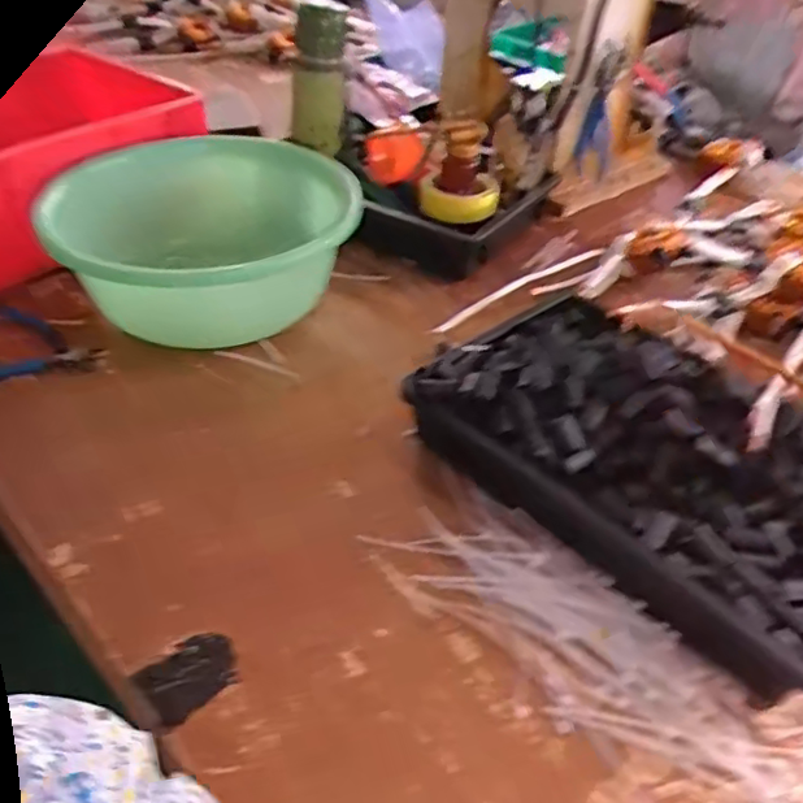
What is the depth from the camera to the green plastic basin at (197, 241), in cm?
76.2
